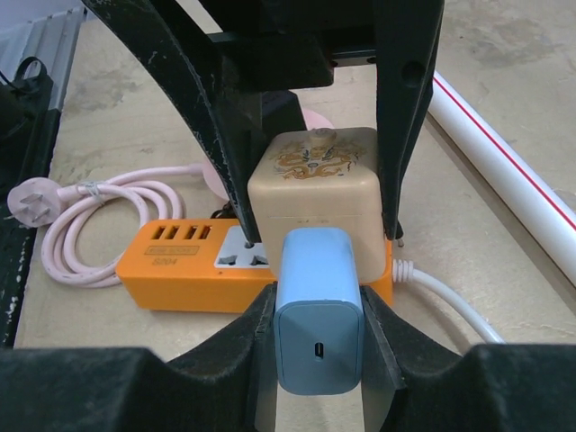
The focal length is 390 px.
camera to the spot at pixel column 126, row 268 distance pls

It's about 0.23 meters away.

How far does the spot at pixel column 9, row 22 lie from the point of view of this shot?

Depth: 0.60 meters.

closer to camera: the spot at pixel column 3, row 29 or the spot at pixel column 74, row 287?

The spot at pixel column 74, row 287 is closer to the camera.

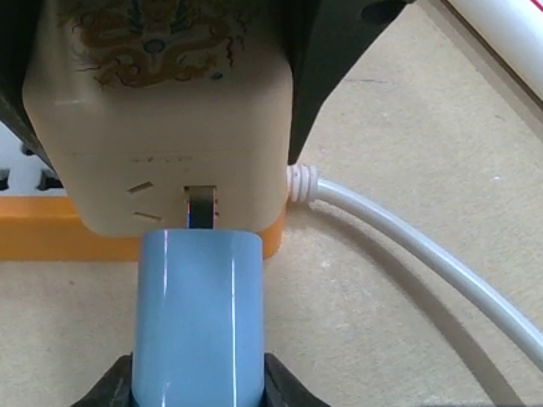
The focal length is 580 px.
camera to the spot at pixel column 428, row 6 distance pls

It's about 0.23 meters away.

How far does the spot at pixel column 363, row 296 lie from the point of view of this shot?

Depth: 0.18 meters.

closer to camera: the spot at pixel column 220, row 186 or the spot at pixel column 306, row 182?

The spot at pixel column 220, row 186 is closer to the camera.

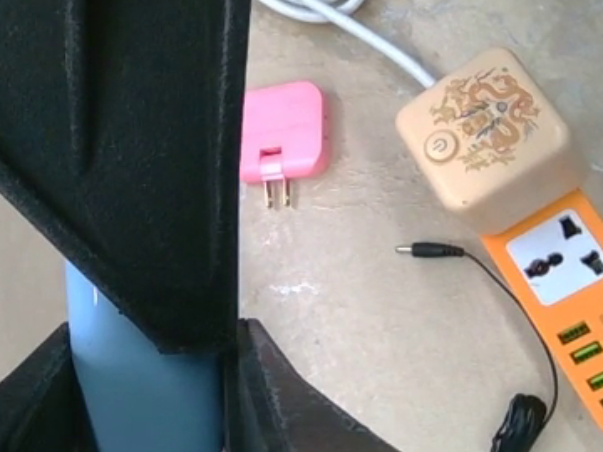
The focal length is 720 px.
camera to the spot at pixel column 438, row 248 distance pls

It's about 0.39 meters away.

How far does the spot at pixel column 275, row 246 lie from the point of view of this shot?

Depth: 0.43 meters.

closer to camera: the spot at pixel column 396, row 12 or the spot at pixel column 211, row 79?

The spot at pixel column 211, row 79 is closer to the camera.

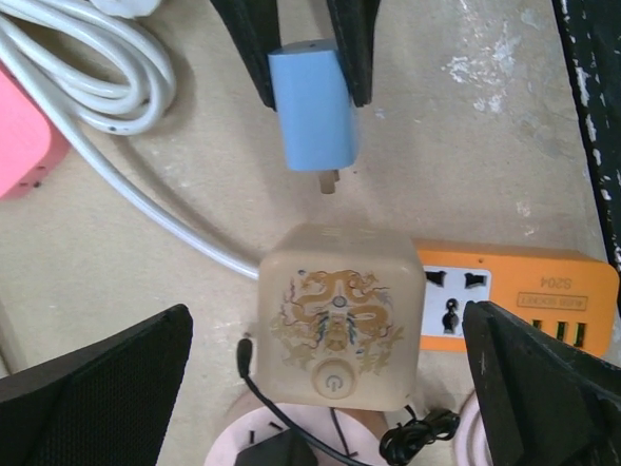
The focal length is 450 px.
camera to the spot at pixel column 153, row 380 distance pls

It's about 0.12 meters away.

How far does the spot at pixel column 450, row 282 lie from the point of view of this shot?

Depth: 0.21 meters.

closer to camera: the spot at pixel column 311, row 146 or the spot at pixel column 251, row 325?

The spot at pixel column 311, row 146 is closer to the camera.

